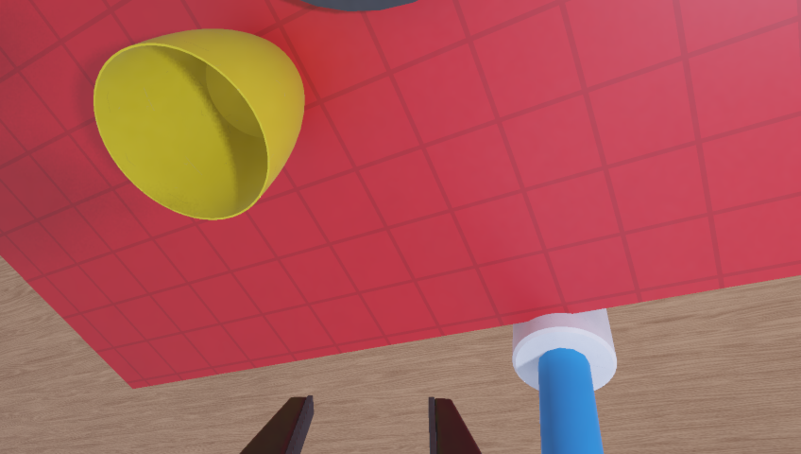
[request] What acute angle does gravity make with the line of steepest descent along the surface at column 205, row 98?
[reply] 21°
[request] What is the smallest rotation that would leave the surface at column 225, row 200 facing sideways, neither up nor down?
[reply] 3°
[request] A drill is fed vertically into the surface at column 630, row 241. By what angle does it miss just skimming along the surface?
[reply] 90°
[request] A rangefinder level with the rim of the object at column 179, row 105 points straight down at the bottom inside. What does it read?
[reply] 9.7 centimeters
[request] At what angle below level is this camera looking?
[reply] 54°
